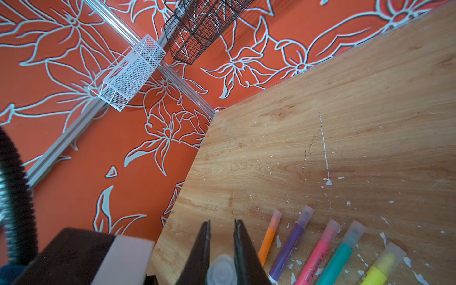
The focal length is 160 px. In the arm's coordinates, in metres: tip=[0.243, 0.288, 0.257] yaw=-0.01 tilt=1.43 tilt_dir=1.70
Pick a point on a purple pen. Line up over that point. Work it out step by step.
Purple pen: pixel (284, 255)
Going straight down, the gripper lands at: (220, 229)
Error right in the picture ≈ -0.082 m, ignoring height (the point only appears right of the landing spot because of the viewpoint)
Error up in the picture ≈ 0.054 m, ignoring height (the point only appears below the landing spot because of the viewpoint)
Picture right, in the arm's axes = (cos(yaw), sin(yaw)) = (cos(-0.01), sin(-0.01)) = (1.000, -0.010)
Picture up, in the arm's axes = (-sin(yaw), cos(yaw)) = (0.010, 1.000)
Move = error right × picture right + error up × picture up = -0.082 × (1.000, -0.010) + 0.054 × (0.010, 1.000) = (-0.081, 0.055) m
New position = tip + move = (0.243, 0.288) + (-0.081, 0.055) = (0.162, 0.343) m
Length of the move = √((-0.081)² + 0.055²) = 0.098 m
Lined up already (within 0.02 m)? 0.098 ≥ 0.02, so no
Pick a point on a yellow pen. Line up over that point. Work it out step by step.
Yellow pen: pixel (393, 254)
Going straight down, the gripper lands at: (220, 229)
Error right in the picture ≈ 0.057 m
Error up in the picture ≈ 0.026 m, ignoring height (the point only appears below the landing spot because of the viewpoint)
Picture right, in the arm's axes = (cos(yaw), sin(yaw)) = (cos(-0.01), sin(-0.01)) = (1.000, -0.010)
Picture up, in the arm's axes = (-sin(yaw), cos(yaw)) = (0.010, 1.000)
Move = error right × picture right + error up × picture up = 0.057 × (1.000, -0.010) + 0.026 × (0.010, 1.000) = (0.057, 0.025) m
New position = tip + move = (0.243, 0.288) + (0.057, 0.025) = (0.300, 0.313) m
Length of the move = √(0.057² + 0.025²) = 0.062 m
Lined up already (within 0.02 m)? 0.062 ≥ 0.02, so no
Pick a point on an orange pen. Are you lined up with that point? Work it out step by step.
Orange pen: pixel (268, 239)
Going straight down, the gripper lands at: (220, 229)
Error right in the picture ≈ -0.105 m, ignoring height (the point only appears right of the landing spot because of the viewpoint)
Error up in the picture ≈ 0.085 m, ignoring height (the point only appears below the landing spot because of the viewpoint)
Picture right, in the arm's axes = (cos(yaw), sin(yaw)) = (cos(-0.01), sin(-0.01)) = (1.000, -0.010)
Picture up, in the arm's axes = (-sin(yaw), cos(yaw)) = (0.010, 1.000)
Move = error right × picture right + error up × picture up = -0.105 × (1.000, -0.010) + 0.085 × (0.010, 1.000) = (-0.104, 0.086) m
New position = tip + move = (0.243, 0.288) + (-0.104, 0.086) = (0.139, 0.374) m
Length of the move = √((-0.104)² + 0.086²) = 0.135 m
Lined up (within 0.02 m)? 0.135 ≥ 0.02, so no
